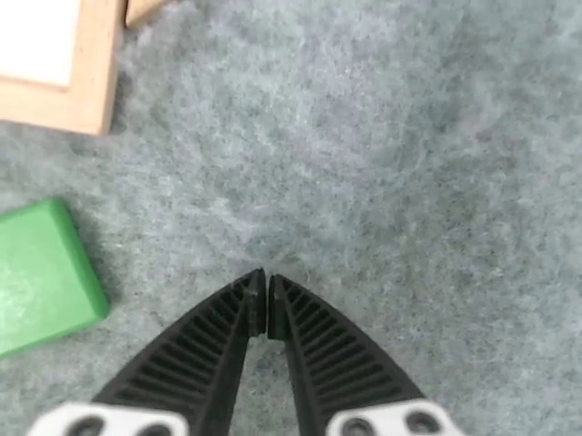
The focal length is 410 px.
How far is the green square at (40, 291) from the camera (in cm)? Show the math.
Actual size ≈ 3.5 cm
Endpoints: (14, 211), (56, 337)
Size in the image = sqrt((56 - 14)^2 + (337 - 211)^2) = 133 px
Depth = focal length * actual size / size in the image = 410 * 3.5 / 133 = 10.8 cm
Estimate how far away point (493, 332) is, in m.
0.14
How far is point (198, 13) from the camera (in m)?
0.12
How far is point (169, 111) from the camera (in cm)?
11.7
